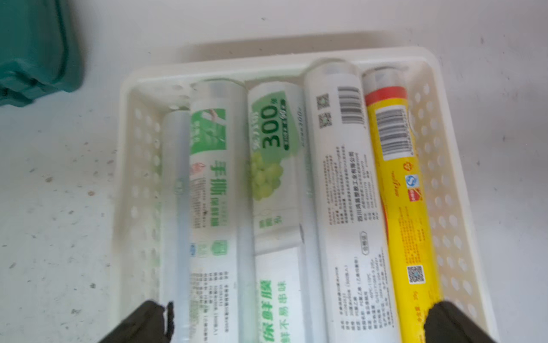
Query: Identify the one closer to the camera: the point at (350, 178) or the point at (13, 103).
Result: The point at (350, 178)
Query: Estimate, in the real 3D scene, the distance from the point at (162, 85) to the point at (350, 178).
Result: ~16.5 cm
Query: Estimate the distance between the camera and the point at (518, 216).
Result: ~26.7 cm
